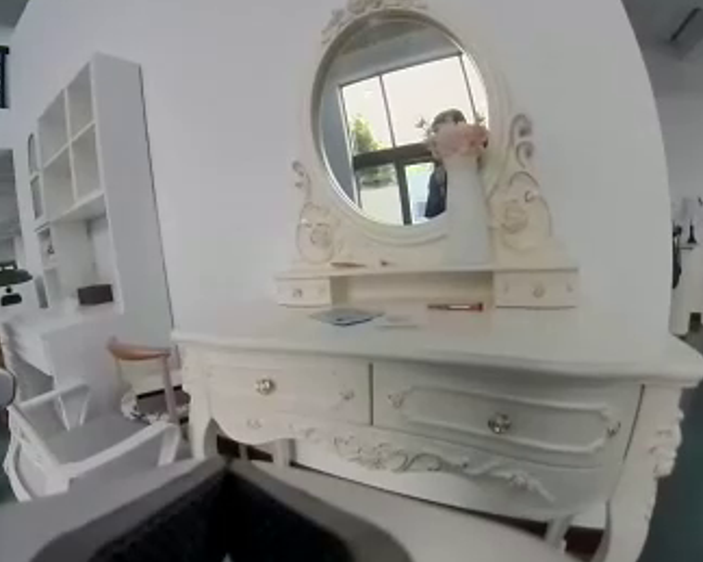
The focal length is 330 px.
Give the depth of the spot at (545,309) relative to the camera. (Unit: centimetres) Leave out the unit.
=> 66.7
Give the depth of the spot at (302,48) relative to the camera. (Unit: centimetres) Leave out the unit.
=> 88.0
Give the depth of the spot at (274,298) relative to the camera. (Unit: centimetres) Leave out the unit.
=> 102.5
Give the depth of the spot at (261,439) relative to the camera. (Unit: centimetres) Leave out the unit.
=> 62.2
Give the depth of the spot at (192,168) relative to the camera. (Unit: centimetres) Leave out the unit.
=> 112.0
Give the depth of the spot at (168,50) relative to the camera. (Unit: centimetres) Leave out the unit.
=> 107.6
